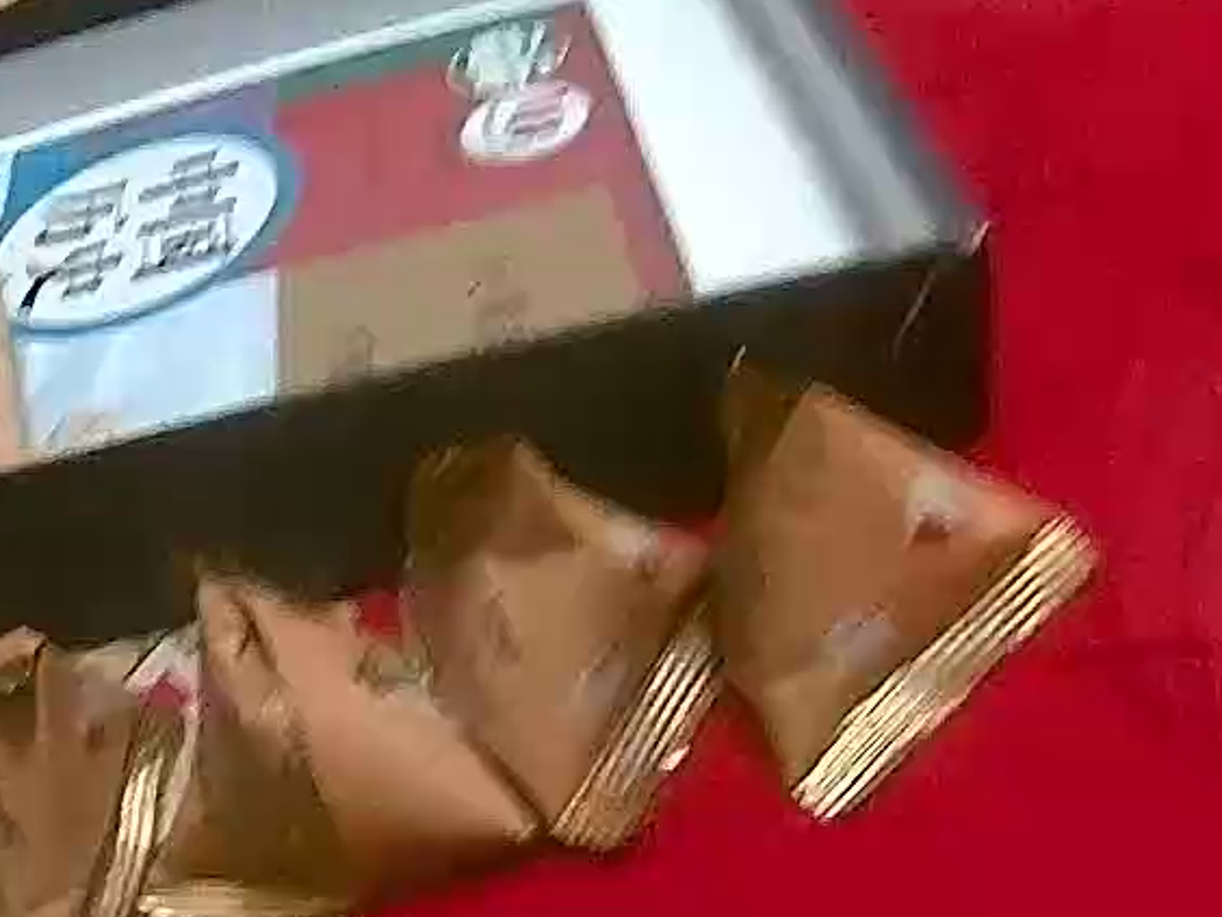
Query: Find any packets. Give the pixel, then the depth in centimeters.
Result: (x=553, y=670), 22.0 cm
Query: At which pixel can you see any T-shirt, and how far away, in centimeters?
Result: no T-shirt visible
